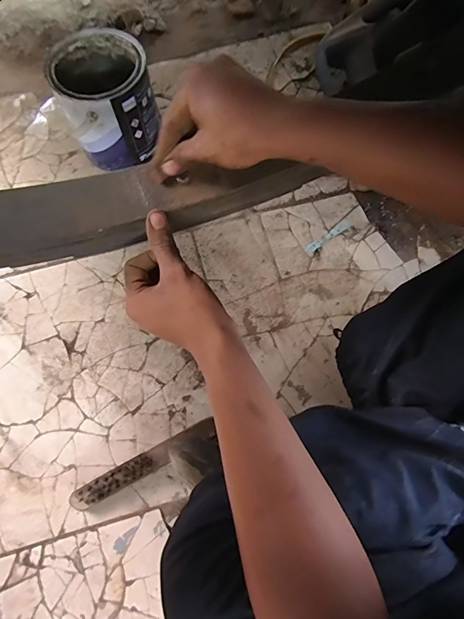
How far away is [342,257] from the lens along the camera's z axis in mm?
611

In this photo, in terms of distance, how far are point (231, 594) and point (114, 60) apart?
73.2cm

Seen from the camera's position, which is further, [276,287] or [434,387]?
[276,287]

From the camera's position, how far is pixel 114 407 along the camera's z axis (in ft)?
1.76

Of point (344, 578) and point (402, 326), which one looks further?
point (402, 326)

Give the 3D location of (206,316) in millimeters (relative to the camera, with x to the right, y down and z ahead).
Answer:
(-21, 6, 308)

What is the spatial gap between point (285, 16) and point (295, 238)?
1.629ft

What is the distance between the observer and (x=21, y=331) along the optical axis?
0.57m

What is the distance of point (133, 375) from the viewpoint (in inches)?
21.65

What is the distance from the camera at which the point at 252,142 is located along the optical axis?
0.29 metres

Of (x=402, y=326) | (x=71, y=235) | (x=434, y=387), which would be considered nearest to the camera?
(x=71, y=235)

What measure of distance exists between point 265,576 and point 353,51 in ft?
2.49

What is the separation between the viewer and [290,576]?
24.3cm

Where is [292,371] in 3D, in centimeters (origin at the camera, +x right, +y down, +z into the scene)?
(8.9, 9.2, 54.8)

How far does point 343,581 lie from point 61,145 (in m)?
0.75

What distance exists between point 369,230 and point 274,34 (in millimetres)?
459

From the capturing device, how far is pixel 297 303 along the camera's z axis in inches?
22.98

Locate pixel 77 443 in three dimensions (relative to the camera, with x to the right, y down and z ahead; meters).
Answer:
(-0.217, 0.188, 0.519)

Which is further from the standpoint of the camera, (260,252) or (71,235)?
(260,252)

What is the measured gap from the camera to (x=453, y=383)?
39.3 centimetres

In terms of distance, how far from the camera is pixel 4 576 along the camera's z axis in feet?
1.50

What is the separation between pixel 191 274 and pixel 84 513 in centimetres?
37.6

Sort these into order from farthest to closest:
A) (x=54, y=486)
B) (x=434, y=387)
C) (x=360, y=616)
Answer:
1. (x=54, y=486)
2. (x=434, y=387)
3. (x=360, y=616)
